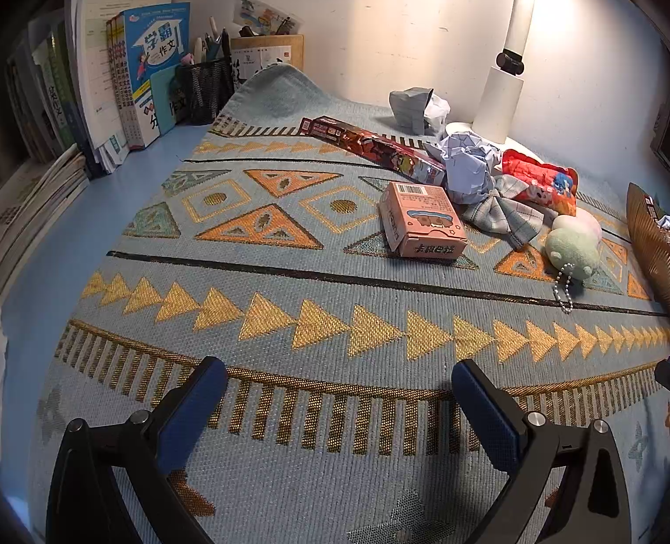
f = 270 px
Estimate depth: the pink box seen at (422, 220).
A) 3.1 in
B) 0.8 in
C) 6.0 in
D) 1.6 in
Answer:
C) 6.0 in
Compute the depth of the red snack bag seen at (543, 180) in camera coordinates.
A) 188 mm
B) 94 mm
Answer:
A) 188 mm
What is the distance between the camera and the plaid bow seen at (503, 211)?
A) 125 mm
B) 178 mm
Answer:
B) 178 mm
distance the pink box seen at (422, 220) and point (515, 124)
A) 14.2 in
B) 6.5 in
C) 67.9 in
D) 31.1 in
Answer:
A) 14.2 in
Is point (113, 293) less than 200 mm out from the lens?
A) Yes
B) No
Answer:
A) Yes
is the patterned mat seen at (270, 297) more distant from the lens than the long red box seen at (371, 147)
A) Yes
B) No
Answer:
B) No
